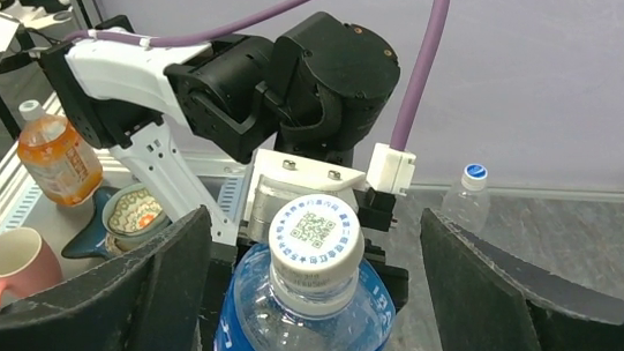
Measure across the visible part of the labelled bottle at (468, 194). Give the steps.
Actual size ≈ 5.7 cm
Edge pixels: (451, 186), (489, 205)
Size in pixels = sqrt((489 - 451)^2 + (205 - 186)^2) = 42 px
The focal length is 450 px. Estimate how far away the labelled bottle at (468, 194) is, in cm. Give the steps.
Distance = focal length * actual size / size in pixels = 450 * 5.7 / 42 = 61.1 cm
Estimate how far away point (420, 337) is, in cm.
65.4
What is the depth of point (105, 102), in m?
0.454
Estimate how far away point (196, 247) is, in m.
0.130
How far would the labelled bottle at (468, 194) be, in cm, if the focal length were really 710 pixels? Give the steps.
Distance = focal length * actual size / size in pixels = 710 * 5.7 / 42 = 96.4 cm
